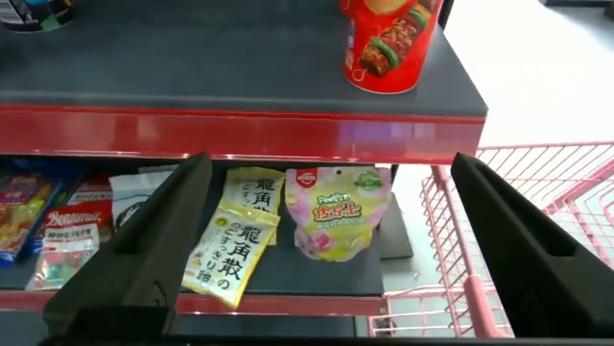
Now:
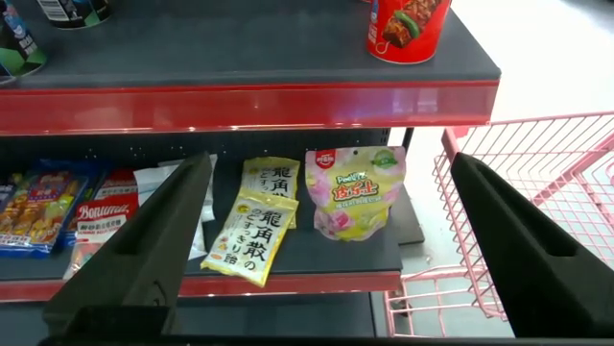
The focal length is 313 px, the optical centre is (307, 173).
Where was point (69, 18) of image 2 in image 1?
[23, 21]
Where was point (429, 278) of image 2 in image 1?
[415, 296]
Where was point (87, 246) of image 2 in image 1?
[54, 255]
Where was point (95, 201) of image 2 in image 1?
[67, 207]
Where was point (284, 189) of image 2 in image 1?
[266, 203]
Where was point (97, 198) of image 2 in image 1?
[69, 203]
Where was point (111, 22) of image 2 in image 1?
[73, 26]
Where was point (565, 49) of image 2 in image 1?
[564, 67]
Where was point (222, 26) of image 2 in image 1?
[192, 38]
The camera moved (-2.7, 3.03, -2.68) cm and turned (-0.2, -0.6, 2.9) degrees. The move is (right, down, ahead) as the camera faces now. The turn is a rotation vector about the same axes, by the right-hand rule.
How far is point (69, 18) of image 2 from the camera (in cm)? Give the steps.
In image 1: (23, 21)
Lens distortion: small
Corrected for the turn = (23, 21) rotated by (0.2, 0.6, -2.9) degrees = (21, 35)
Shift in x = 21 - 69 = -48 px
Pixels from centre = 21 - 307 = -286 px
Depth = (focal length * move right - pixels from centre * move ahead) / shift = (313 * (-2.7) - (-286) * (-2.68)) / (-48) = (-845.1 - 766.48) / (-48) = -1611.58 / (-48) = 33.6 cm
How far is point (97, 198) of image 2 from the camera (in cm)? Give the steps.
In image 1: (69, 203)
Lens distortion: small
Corrected for the turn = (69, 203) rotated by (0.2, 0.6, -2.9) degrees = (76, 213)
Shift in x = 76 - 97 = -21 px
Pixels from centre = 76 - 307 = -231 px
Depth = (focal length * move right - pixels from centre * move ahead) / shift = (313 * (-2.7) - (-231) * (-2.68)) / (-21) = (-845.1 - 619.08) / (-21) = -1464.18 / (-21) = 69.7 cm
